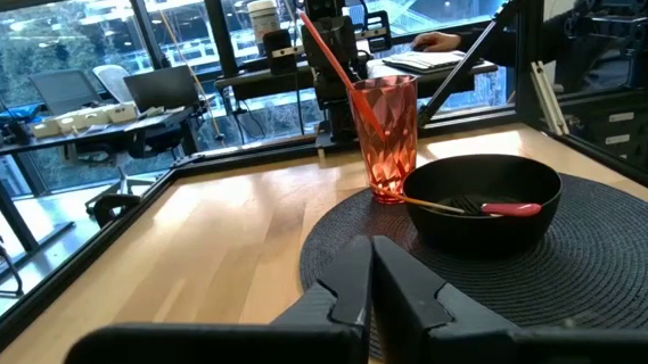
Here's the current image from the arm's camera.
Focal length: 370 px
Which is closer to where the photo was taken from, the spot at pixel (x=227, y=51) or the spot at pixel (x=214, y=267)?
The spot at pixel (x=214, y=267), I think.
What's the depth of the spot at pixel (x=203, y=139) in this frame? Round it.
I'd say 267 centimetres.
Estimate the distance that separates the spot at pixel (x=227, y=51) and the spot at pixel (x=214, y=267). Round it.
Estimated: 81 centimetres.
